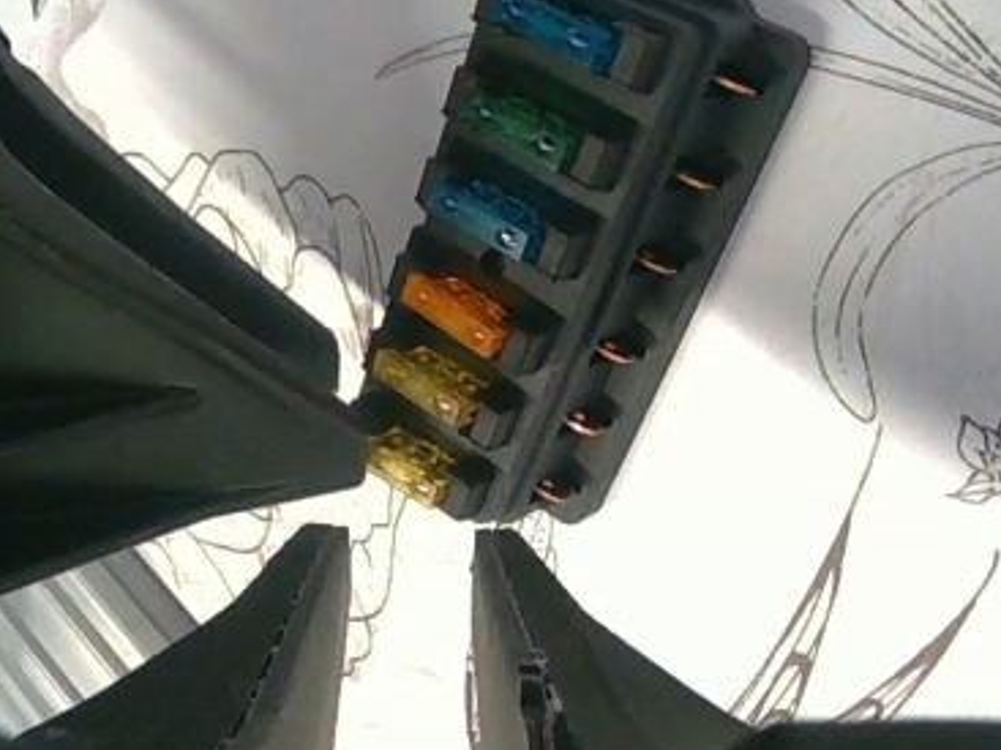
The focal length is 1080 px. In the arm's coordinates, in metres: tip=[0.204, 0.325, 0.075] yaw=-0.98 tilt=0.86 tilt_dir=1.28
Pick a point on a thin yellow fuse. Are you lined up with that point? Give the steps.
Thin yellow fuse: at (418, 375)
Going straight down, the gripper lands at: (555, 468)
Gap right in the picture ~ -0.019 m
Gap up in the picture ~ 0.016 m
Picture right, in the arm's axes = (cos(yaw), sin(yaw)) = (cos(-0.98), sin(-0.98)) = (0.557, -0.830)
Picture up, in the arm's axes = (-sin(yaw), cos(yaw)) = (0.830, 0.557)
Move = gap right * picture right + gap up * picture up = -0.019 * (0.557, -0.830) + 0.016 * (0.830, 0.557) = (0.003, 0.025) m
Goal = tip + move = (0.204, 0.325) + (0.003, 0.025) = (0.207, 0.350) m
Distance to move = sqrt(0.003**2 + 0.025**2) = 0.025 m
Lined up (within 0.02 m)? 0.025 >= 0.02, so no
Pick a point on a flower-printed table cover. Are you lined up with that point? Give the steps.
Flower-printed table cover: at (955, 467)
Going straight down, the gripper lands at: (555, 468)
Gap right in the picture ~ 0.059 m
Gap up in the picture ~ 0.005 m
Picture right, in the arm's axes = (cos(yaw), sin(yaw)) = (cos(-0.98), sin(-0.98)) = (0.557, -0.830)
Picture up, in the arm's axes = (-sin(yaw), cos(yaw)) = (0.830, 0.557)
Move = gap right * picture right + gap up * picture up = 0.059 * (0.557, -0.830) + 0.005 * (0.830, 0.557) = (0.037, -0.046) m
Goal = tip + move = (0.204, 0.325) + (0.037, -0.046) = (0.241, 0.279) m
Distance to move = sqrt(0.037**2 + (-0.046)**2) = 0.059 m
Lined up (within 0.02 m)? 0.059 >= 0.02, so no
